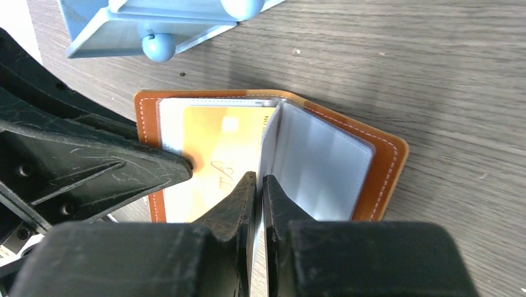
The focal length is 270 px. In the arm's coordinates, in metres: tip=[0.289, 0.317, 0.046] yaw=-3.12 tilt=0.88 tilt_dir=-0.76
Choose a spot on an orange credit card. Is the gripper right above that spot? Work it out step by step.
Orange credit card: at (223, 130)
Going straight down, the gripper lands at: (290, 165)
Gap right in the image ~ -0.012 m
Gap up in the image ~ 0.028 m
Image right, in the arm's axes = (cos(yaw), sin(yaw)) = (cos(-3.12), sin(-3.12)) = (-1.000, -0.022)
Image up, in the arm's axes = (-sin(yaw), cos(yaw)) = (0.022, -1.000)
Move = gap right * image right + gap up * image up = -0.012 * (-1.000, -0.022) + 0.028 * (0.022, -1.000) = (0.013, -0.028) m
Goal = tip + move = (0.289, 0.317) + (0.013, -0.028) = (0.302, 0.289) m
Length of the move = sqrt(0.013**2 + (-0.028)**2) = 0.031 m
Lined up (within 0.02 m)? 0.031 >= 0.02, so no
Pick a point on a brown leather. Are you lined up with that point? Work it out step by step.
Brown leather: at (391, 148)
Going straight down, the gripper lands at: (290, 165)
Gap right in the image ~ 0.061 m
Gap up in the image ~ 0.025 m
Image right, in the arm's axes = (cos(yaw), sin(yaw)) = (cos(-3.12), sin(-3.12)) = (-1.000, -0.022)
Image up, in the arm's axes = (-sin(yaw), cos(yaw)) = (0.022, -1.000)
Move = gap right * image right + gap up * image up = 0.061 * (-1.000, -0.022) + 0.025 * (0.022, -1.000) = (-0.060, -0.026) m
Goal = tip + move = (0.289, 0.317) + (-0.060, -0.026) = (0.229, 0.291) m
Length of the move = sqrt((-0.060)**2 + (-0.026)**2) = 0.065 m
Lined up (within 0.02 m)? 0.065 >= 0.02, so no
